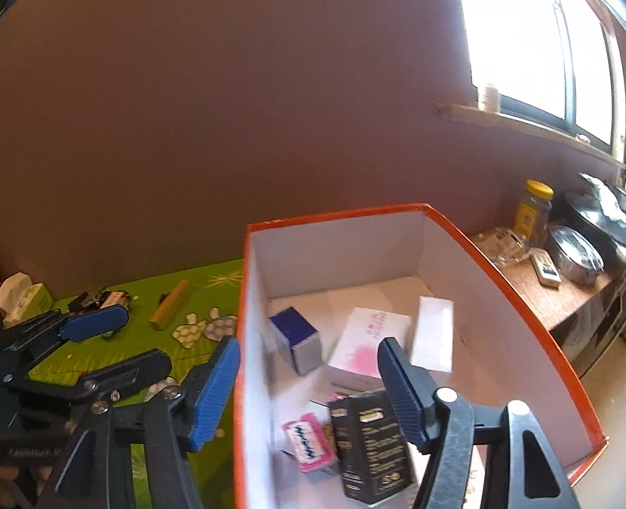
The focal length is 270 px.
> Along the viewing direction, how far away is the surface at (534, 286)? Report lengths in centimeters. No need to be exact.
39 centimeters.
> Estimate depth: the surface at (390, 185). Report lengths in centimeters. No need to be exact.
The surface at (390, 185) sits about 45 centimeters away.
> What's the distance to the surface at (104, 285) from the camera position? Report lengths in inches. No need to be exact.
Estimated at 16 inches.
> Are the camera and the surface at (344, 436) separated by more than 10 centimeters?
Yes
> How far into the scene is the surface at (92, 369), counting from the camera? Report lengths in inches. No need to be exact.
I'd estimate 10 inches.
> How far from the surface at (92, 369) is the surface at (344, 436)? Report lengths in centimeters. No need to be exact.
Estimated: 35 centimeters.
